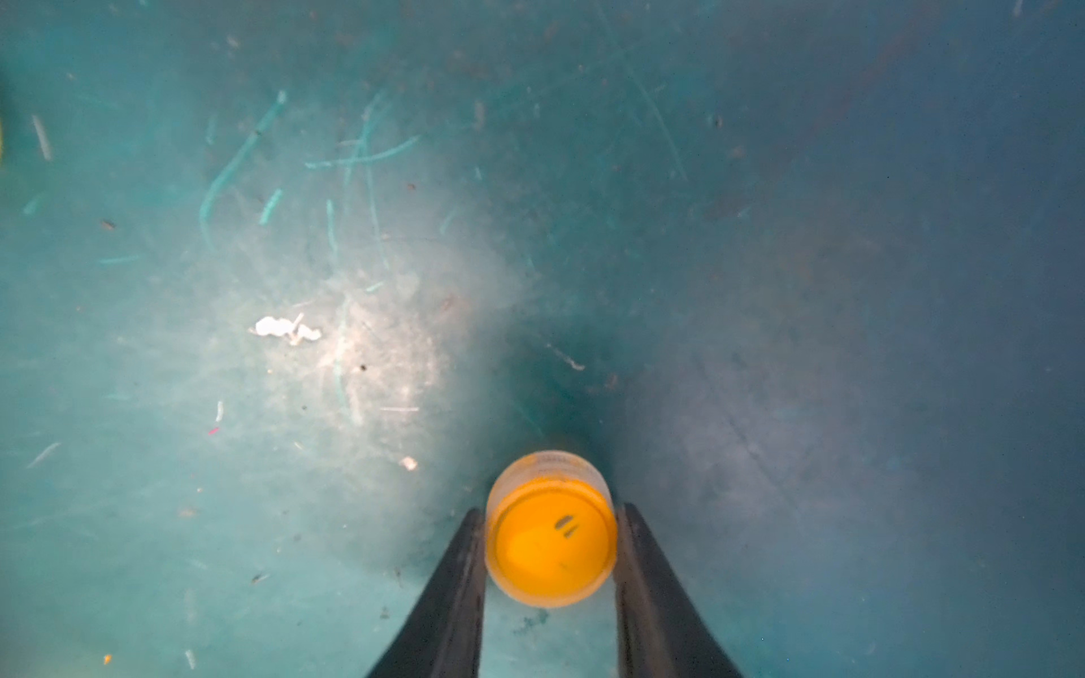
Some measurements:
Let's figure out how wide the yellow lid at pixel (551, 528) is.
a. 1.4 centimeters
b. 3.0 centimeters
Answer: b
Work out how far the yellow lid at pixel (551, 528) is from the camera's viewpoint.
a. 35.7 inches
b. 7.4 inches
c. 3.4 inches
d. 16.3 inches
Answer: c
